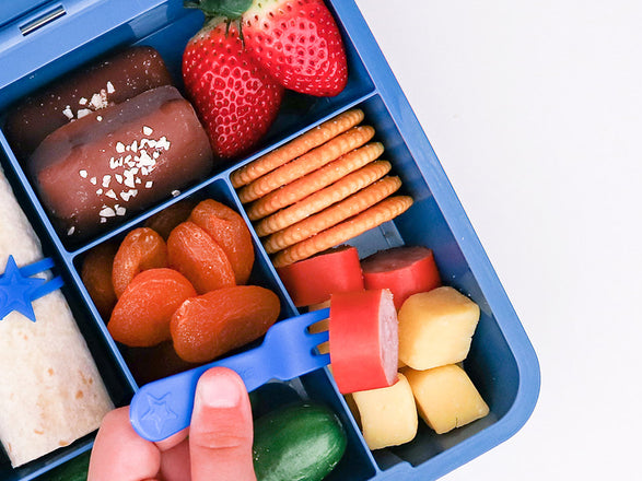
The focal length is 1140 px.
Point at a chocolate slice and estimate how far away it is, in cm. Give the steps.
Position in the image: (120, 161)
Endpoints: (43, 201), (199, 122)
Span in pixels = √((199 − 43)² + (201 − 122)²) = 175 px
Real span ≈ 5.8 cm
Distance from the camera = focal length × real span ÷ span in pixels = 1140 × 5.8 ÷ 175 = 37.8 cm
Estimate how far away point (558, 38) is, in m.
0.43
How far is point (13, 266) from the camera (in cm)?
38.2
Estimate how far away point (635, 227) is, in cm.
43.8
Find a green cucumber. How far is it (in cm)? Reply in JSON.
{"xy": [273, 456], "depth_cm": 37.2}
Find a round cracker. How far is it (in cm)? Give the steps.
Position in the image: (343, 231)
Endpoints: (272, 264), (412, 200)
Span in pixels = √((412 − 272)² + (264 − 200)²) = 154 px
Real span ≈ 5.2 cm
Distance from the camera = focal length × real span ÷ span in pixels = 1140 × 5.2 ÷ 154 = 38.5 cm
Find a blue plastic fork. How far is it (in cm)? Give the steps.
Position in the image: (248, 364)
Endpoints: (132, 420), (326, 330)
Span in pixels = √((326 − 132)² + (420 − 330)²) = 214 px
Real span ≈ 6.7 cm
Distance from the camera = focal length × real span ÷ span in pixels = 1140 × 6.7 ÷ 214 = 35.7 cm
